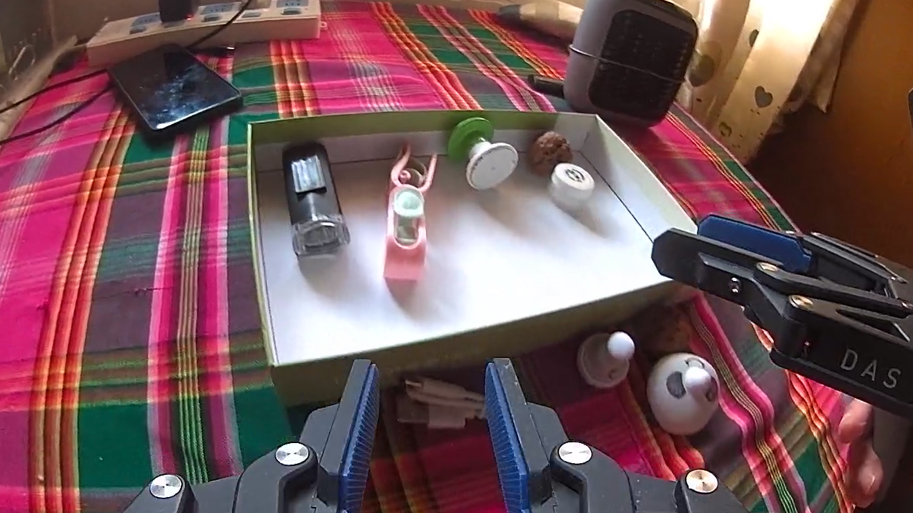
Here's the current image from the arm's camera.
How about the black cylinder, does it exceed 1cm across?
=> Yes.
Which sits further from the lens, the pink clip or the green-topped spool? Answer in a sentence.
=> The green-topped spool sits farther back.
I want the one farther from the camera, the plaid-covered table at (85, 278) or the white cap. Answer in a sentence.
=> My answer is the white cap.
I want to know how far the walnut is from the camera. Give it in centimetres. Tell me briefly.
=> Roughly 26.2cm from the viewpoint.
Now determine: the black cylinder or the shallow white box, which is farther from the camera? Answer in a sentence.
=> It would be the shallow white box.
